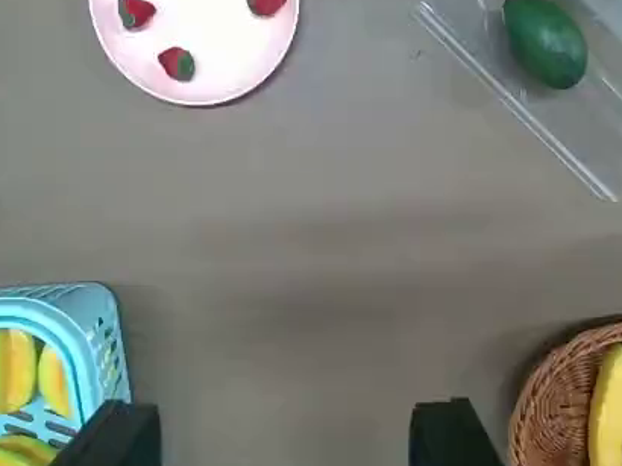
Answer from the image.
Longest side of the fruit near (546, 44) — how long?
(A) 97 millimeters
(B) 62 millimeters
A

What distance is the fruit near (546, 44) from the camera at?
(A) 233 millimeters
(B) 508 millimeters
B

